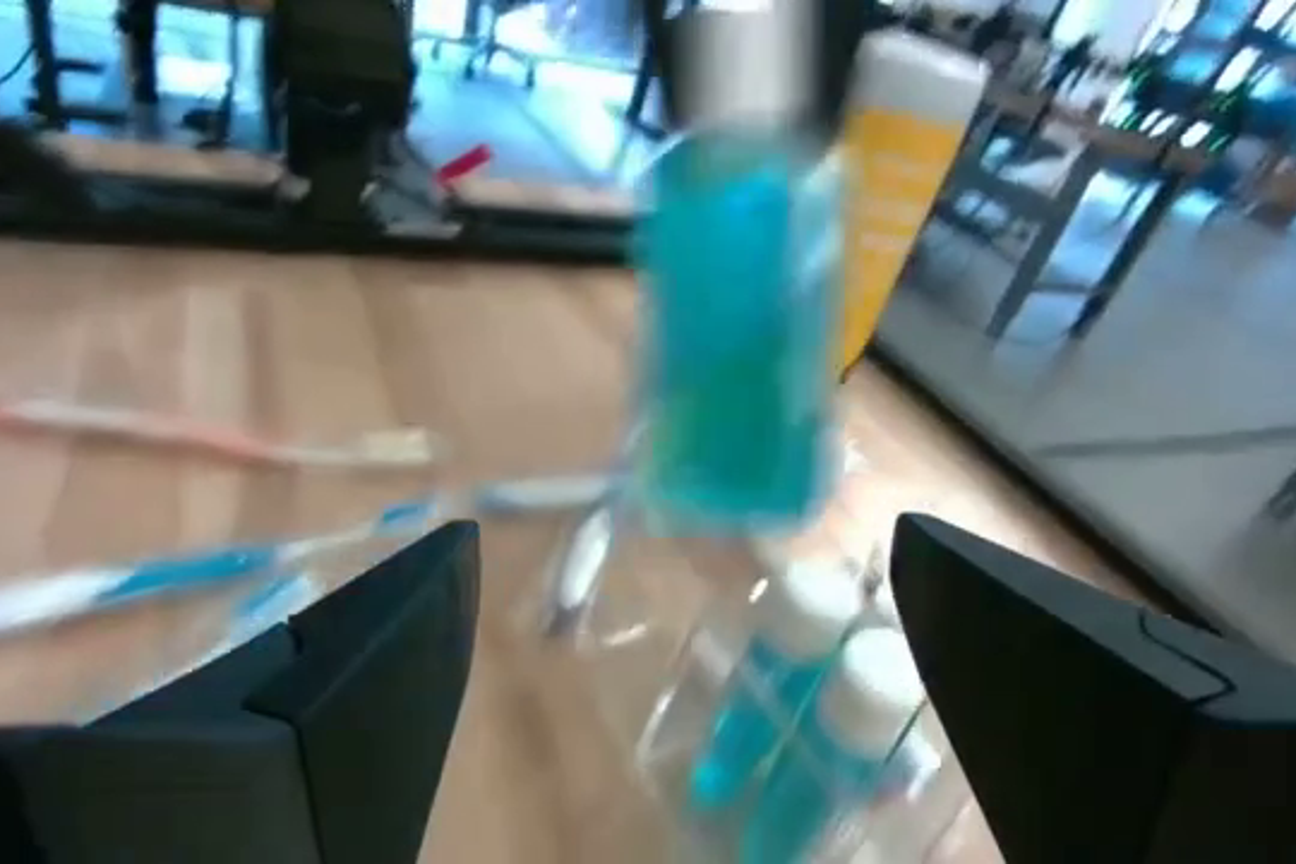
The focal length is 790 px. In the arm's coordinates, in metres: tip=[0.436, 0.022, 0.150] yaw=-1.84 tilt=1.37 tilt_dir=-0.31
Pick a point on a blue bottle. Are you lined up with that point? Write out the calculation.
Blue bottle: pixel (735, 361)
Spot straight below the gripper: below the image
Offset right in the image ≈ 0.003 m
Offset up in the image ≈ 0.027 m
Image right, in the arm's axes = (cos(yaw), sin(yaw)) = (cos(-1.84), sin(-1.84)) = (-0.266, -0.964)
Image up, in the arm's axes = (-sin(yaw), cos(yaw)) = (0.964, -0.266)
Move = offset right × image right + offset up × image up = 0.003 × (-0.266, -0.964) + 0.027 × (0.964, -0.266) = (0.025, -0.010) m
Goal = tip + move = (0.436, 0.022) + (0.025, -0.010) = (0.461, 0.012) m
Length of the move = √(0.025² + (-0.010)²) = 0.027 m
Lined up (within 0.02 m)? 0.027 ≥ 0.02, so no
